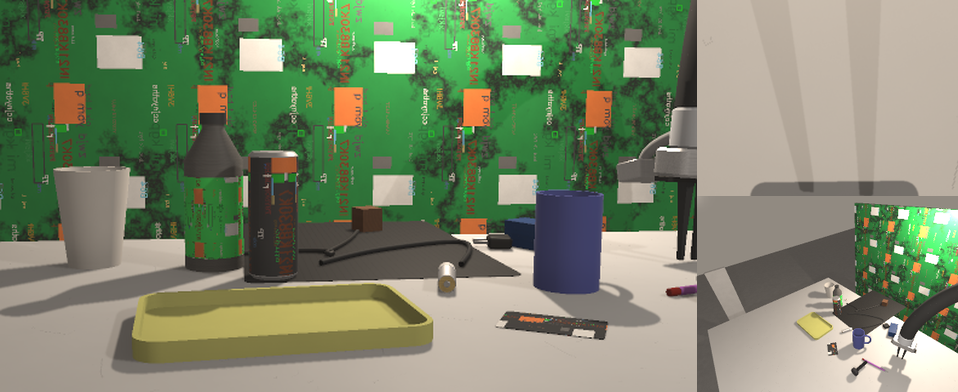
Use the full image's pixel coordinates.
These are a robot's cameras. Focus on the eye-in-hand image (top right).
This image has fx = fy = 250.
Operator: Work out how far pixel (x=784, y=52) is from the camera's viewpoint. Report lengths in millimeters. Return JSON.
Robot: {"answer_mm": 91}
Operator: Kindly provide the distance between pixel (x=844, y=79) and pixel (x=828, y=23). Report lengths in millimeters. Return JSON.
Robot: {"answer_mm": 20}
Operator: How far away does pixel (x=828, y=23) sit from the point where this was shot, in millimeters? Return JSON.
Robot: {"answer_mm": 90}
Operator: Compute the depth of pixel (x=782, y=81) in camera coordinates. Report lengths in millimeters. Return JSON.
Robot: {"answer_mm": 94}
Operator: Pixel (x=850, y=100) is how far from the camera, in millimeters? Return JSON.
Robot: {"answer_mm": 95}
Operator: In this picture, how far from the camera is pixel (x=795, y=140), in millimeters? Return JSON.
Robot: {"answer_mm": 98}
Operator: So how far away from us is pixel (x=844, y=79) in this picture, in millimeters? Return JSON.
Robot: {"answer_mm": 94}
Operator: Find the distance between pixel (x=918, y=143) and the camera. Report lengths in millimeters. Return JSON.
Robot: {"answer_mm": 99}
